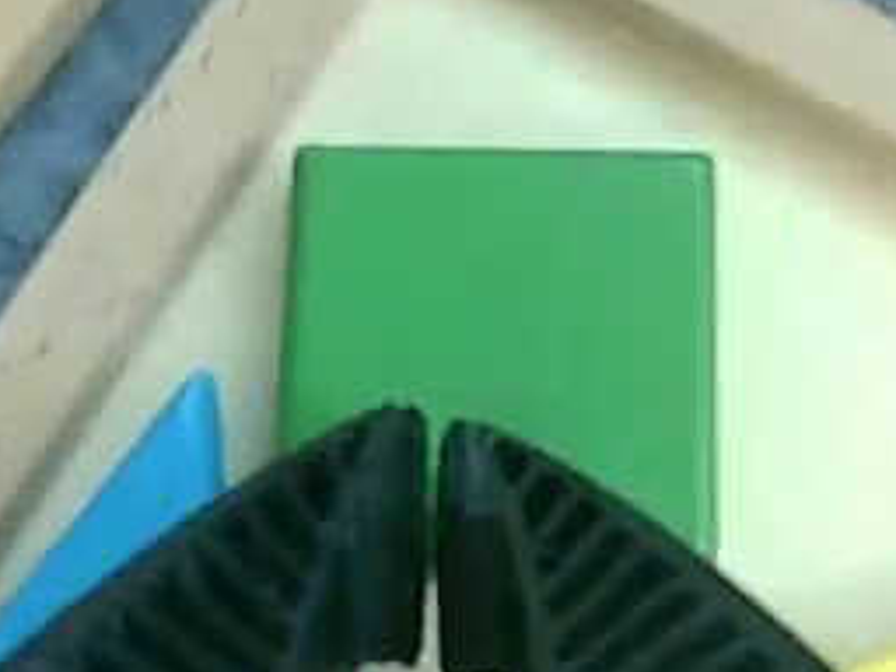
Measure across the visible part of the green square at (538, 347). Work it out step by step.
Actual size ≈ 3.5 cm
Opposite edges: (286, 344), (713, 350)
Size in pixels = √((713 − 286)² + (350 − 344)²) = 427 px
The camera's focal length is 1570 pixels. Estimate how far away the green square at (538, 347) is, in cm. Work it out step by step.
Depth = focal length × actual size ÷ size in pixels = 1570 × 3.5 ÷ 427 = 12.9 cm
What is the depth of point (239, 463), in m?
0.134
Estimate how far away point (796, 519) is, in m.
0.133
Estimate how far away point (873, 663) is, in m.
0.130
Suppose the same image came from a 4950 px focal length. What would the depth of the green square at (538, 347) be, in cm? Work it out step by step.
Depth = focal length × actual size ÷ size in pixels = 4950 × 3.5 ÷ 427 = 40.6 cm
